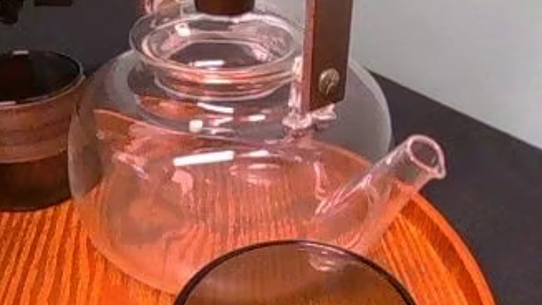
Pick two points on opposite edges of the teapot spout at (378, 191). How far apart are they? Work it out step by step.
True span ≈ 1.9 cm
Edge pixels: (362, 175), (398, 211)
Span in pixels = sqrt((398 - 362)^2 + (211 - 175)^2) = 51 px
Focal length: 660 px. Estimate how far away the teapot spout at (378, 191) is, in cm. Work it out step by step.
Distance from the camera = focal length * true span / span in pixels = 660 * 1.9 / 51 = 24.6 cm
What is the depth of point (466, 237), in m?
0.320
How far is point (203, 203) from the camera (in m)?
0.247
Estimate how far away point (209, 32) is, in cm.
26.8
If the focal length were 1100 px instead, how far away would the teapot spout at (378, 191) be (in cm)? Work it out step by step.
Distance from the camera = focal length * true span / span in pixels = 1100 * 1.9 / 51 = 41.0 cm
